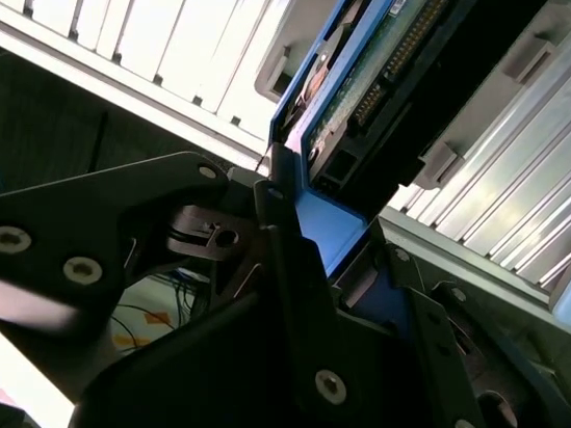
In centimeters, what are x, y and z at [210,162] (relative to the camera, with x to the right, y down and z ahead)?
(-2.1, -1.4, 11.4)

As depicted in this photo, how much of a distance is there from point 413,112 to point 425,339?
0.060 meters

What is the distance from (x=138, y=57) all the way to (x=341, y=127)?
12.08 inches

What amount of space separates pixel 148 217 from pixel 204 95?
0.318 meters

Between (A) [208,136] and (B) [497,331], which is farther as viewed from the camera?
(A) [208,136]

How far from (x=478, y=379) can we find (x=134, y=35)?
0.370 metres

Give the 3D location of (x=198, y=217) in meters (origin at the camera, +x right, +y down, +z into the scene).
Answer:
(-0.022, 0.001, 0.105)

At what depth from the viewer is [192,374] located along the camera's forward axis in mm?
63

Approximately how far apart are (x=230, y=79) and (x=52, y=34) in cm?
16.0

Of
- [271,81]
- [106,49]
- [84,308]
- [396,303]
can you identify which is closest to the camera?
[84,308]

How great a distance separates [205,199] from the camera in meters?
0.105

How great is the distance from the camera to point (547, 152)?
401mm

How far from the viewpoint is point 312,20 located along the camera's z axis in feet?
1.115

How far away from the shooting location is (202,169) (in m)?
0.110

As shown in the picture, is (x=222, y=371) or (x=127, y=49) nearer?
(x=222, y=371)

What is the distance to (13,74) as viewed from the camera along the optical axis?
117.6 cm

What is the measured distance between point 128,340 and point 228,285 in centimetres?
160.8

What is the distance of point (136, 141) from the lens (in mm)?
1268

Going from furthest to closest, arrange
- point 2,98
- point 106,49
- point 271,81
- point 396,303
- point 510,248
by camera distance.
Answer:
point 2,98, point 510,248, point 106,49, point 271,81, point 396,303

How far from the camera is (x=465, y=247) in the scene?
46.0cm

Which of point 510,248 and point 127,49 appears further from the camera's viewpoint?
point 510,248

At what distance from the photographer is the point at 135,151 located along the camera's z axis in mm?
1285

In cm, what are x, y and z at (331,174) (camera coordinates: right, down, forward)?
(1.4, -1.2, 12.8)
